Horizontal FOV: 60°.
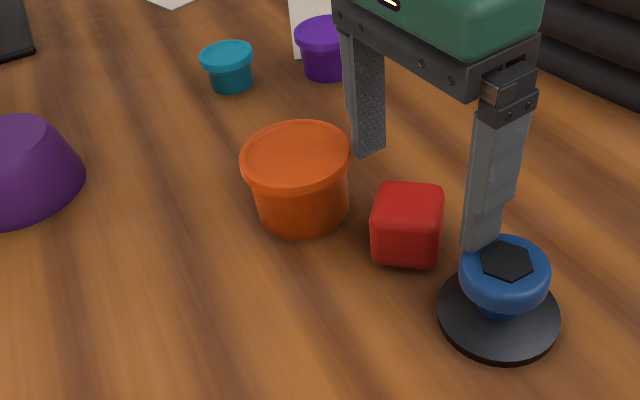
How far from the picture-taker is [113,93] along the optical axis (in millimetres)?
630

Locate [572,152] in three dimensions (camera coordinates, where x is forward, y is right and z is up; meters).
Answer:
(0.467, 0.215, 0.040)

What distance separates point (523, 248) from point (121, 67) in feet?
1.777

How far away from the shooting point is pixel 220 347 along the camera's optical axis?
1.184 feet

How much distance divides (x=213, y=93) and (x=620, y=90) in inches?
15.96

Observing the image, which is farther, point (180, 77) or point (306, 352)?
point (180, 77)

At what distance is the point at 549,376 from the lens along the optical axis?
321 millimetres

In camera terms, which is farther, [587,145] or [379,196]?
[587,145]

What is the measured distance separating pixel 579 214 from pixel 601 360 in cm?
12.5

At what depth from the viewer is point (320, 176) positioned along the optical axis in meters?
0.385

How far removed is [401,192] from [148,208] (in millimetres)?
224

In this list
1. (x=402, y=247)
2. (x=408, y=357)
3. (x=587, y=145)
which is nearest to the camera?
(x=408, y=357)

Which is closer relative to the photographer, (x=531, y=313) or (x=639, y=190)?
(x=531, y=313)

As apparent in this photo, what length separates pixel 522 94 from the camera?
0.256 m

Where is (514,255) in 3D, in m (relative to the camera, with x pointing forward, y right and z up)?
(0.321, 0.114, -0.032)

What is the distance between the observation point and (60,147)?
0.485 meters

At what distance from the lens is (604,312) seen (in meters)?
0.349

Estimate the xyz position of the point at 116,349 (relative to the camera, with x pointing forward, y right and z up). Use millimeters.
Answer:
(369, -137, -100)

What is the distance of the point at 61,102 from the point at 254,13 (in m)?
0.281

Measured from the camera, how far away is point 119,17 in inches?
31.29

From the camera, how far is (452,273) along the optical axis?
0.385 metres

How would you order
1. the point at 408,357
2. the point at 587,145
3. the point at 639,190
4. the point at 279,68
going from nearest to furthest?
1. the point at 408,357
2. the point at 639,190
3. the point at 587,145
4. the point at 279,68

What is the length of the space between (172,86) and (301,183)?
31.3cm
